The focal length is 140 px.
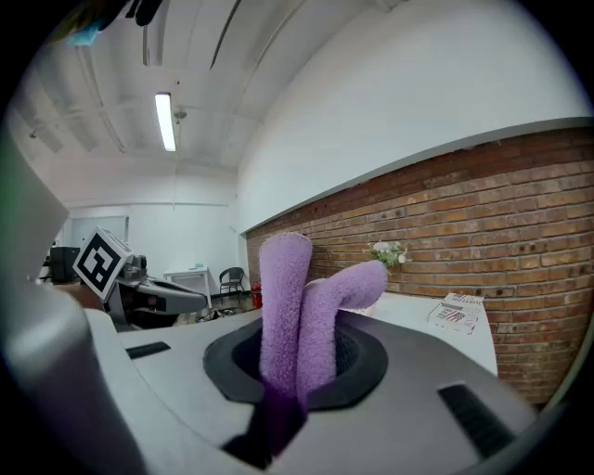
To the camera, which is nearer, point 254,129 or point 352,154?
point 352,154

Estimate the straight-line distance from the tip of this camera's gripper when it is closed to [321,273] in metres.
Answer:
1.118

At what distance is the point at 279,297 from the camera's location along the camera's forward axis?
7.5cm

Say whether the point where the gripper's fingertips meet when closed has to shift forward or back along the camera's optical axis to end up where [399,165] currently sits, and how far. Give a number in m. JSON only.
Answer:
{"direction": "forward", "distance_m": 0.466}

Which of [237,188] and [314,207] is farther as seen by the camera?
[237,188]

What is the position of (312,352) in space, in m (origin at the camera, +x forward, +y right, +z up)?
(0.067, 0.008, -0.067)

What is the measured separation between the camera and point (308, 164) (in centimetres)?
104.3

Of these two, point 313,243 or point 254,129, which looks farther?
point 254,129

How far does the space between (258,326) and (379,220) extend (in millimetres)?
866

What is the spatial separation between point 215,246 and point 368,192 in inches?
124.21

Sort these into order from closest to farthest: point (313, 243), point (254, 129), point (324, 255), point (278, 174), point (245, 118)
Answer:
point (324, 255)
point (313, 243)
point (278, 174)
point (245, 118)
point (254, 129)

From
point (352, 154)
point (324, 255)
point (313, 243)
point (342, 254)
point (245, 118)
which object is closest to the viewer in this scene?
point (352, 154)

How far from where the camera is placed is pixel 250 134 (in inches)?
88.54

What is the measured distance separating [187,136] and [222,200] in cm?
160.6

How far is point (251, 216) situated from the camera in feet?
7.411

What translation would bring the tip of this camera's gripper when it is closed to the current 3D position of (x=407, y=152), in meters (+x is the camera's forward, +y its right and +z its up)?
(0.373, 0.500, 0.432)

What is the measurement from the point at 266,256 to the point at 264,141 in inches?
90.44

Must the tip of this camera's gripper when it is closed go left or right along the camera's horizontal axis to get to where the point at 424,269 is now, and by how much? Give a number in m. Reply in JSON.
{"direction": "right", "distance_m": 0.641}

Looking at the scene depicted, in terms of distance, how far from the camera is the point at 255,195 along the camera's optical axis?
6.918 ft

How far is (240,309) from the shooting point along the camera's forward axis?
2188mm

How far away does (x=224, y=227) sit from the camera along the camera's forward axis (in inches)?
120.76

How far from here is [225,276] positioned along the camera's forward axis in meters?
2.900

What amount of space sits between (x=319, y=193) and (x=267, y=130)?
156.4 cm

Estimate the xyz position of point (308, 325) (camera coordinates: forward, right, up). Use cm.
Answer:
(7.4, 0.6, -5.2)

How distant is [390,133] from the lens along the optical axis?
1.719ft

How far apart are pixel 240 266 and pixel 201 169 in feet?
8.511

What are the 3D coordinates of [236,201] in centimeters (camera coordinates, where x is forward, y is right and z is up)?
(330.3, -156.6, 87.6)
